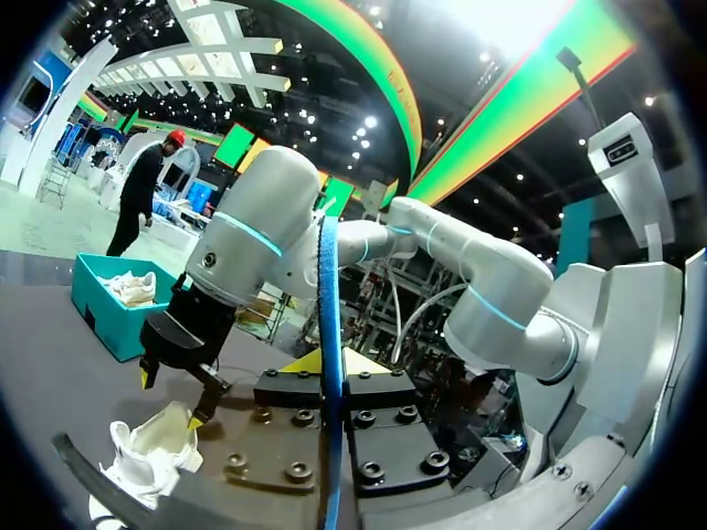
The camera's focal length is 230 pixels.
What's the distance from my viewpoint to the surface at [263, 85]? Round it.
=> 4.1 metres.
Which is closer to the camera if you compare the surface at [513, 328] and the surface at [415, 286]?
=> The surface at [513, 328].
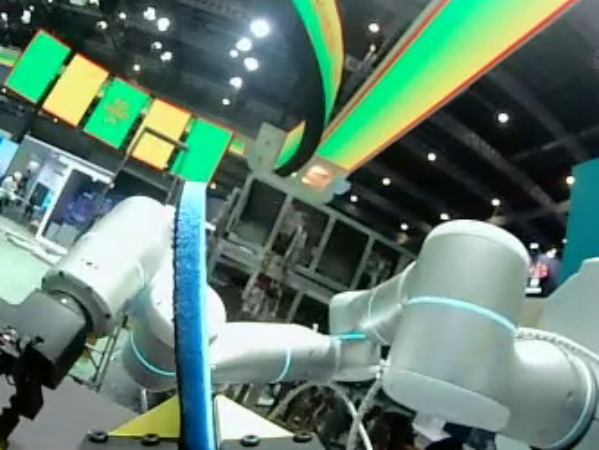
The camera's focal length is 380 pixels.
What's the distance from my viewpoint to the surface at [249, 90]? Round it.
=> 6.8 metres.
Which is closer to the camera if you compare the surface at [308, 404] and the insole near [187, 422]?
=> The insole near [187, 422].
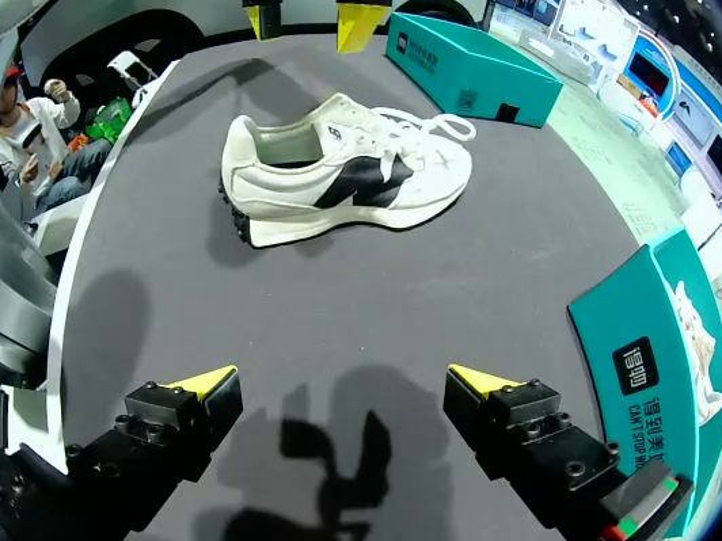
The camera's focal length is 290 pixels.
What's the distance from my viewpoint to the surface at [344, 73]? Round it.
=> 0.5 metres.
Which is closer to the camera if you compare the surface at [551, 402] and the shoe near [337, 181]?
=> The surface at [551, 402].
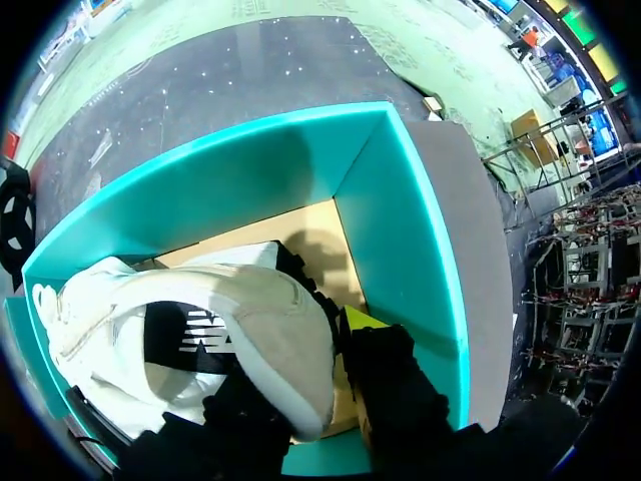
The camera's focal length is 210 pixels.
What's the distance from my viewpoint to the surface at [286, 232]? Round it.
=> 0.2 metres.
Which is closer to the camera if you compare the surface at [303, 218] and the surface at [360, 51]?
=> The surface at [303, 218].
